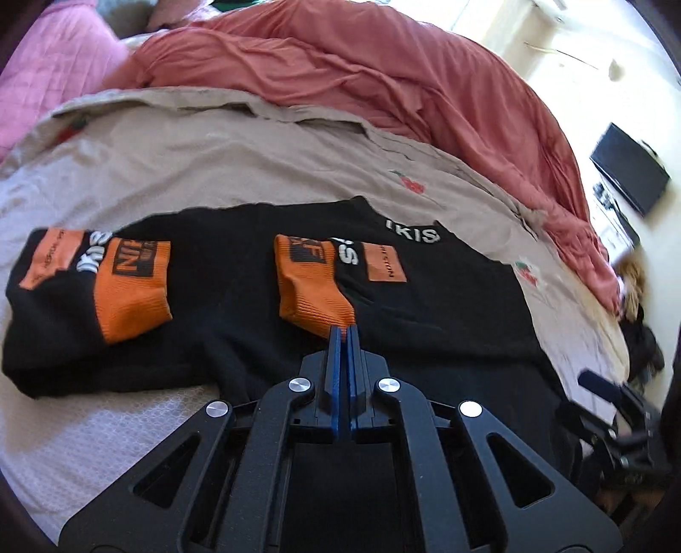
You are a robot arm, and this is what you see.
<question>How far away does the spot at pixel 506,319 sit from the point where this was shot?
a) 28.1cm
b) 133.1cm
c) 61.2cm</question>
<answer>a) 28.1cm</answer>
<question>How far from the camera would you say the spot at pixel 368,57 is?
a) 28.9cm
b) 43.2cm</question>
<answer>b) 43.2cm</answer>
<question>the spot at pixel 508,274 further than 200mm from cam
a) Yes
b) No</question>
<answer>a) Yes</answer>
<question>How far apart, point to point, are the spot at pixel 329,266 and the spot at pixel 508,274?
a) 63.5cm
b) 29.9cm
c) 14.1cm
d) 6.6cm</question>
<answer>b) 29.9cm</answer>
